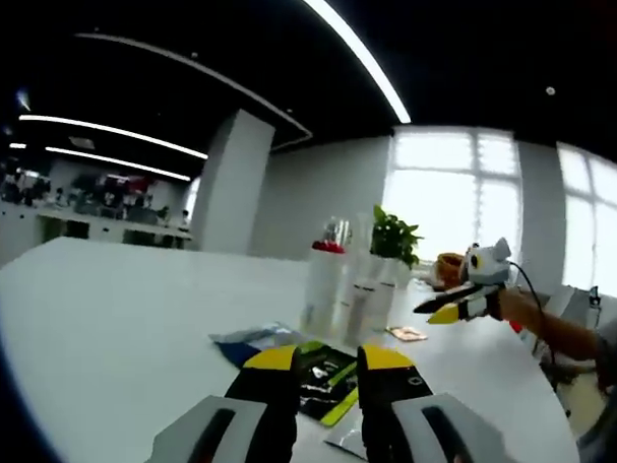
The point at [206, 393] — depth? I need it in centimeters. About 11.5 centimeters
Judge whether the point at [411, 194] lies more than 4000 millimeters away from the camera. No
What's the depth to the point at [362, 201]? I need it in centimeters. About 267.4 centimeters
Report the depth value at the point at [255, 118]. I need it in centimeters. About 278.6 centimeters
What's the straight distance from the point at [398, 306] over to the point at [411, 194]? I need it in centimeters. About 212.6 centimeters
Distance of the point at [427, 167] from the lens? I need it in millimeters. About 2227 millimeters
